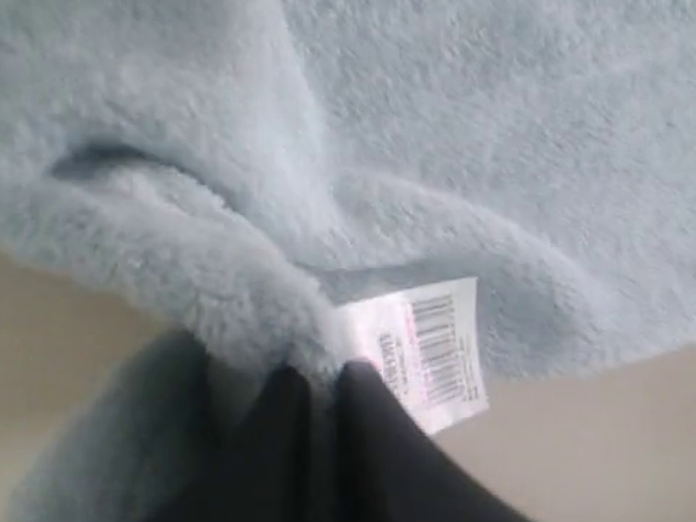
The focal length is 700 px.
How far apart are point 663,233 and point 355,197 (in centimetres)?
15.6

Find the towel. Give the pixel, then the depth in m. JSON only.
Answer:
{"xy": [468, 119], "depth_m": 0.229}

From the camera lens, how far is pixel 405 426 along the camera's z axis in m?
0.093

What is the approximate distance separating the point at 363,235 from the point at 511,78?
0.244 ft

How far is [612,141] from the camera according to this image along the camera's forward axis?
0.873ft

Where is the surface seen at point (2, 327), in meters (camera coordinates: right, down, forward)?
(-0.090, 0.017, 0.182)

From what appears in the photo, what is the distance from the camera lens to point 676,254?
12.00 inches

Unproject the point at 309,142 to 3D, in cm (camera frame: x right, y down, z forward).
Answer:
(-1.1, -3.4, 19.9)

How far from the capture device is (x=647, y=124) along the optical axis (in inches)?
10.75

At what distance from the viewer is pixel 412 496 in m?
0.075

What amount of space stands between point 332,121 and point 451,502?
14.9 cm

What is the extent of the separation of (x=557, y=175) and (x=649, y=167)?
0.160 ft

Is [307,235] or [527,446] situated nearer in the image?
[307,235]

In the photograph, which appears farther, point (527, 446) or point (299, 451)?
point (527, 446)

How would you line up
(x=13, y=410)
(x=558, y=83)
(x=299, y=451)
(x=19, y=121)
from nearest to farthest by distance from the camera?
(x=299, y=451) < (x=19, y=121) < (x=13, y=410) < (x=558, y=83)

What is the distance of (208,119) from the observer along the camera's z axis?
168 millimetres

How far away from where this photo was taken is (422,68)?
0.215 meters

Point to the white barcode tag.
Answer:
(428, 350)

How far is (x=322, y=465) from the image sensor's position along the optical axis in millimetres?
117
